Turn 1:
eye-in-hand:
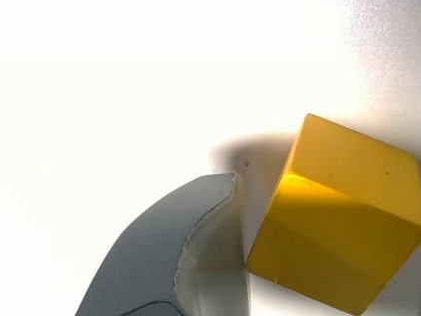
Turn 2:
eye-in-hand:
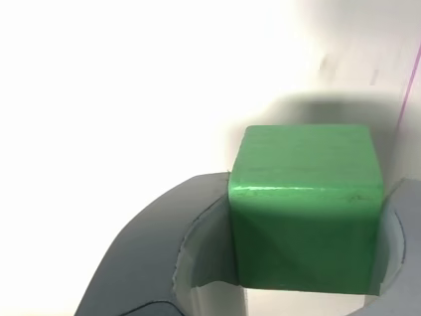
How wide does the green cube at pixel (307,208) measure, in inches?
Just about 1.5 inches.
